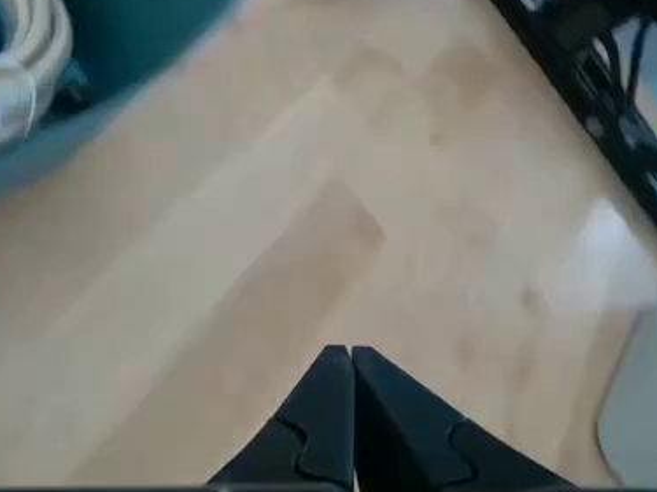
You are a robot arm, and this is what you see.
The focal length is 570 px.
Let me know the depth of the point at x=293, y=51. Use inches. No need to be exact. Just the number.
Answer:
14
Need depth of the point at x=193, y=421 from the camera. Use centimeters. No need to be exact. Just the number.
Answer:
24
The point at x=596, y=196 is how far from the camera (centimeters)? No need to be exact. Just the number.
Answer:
51
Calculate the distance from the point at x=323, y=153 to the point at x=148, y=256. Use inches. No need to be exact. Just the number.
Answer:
5
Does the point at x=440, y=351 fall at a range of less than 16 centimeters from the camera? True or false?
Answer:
False
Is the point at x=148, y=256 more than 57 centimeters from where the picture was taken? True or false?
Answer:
False
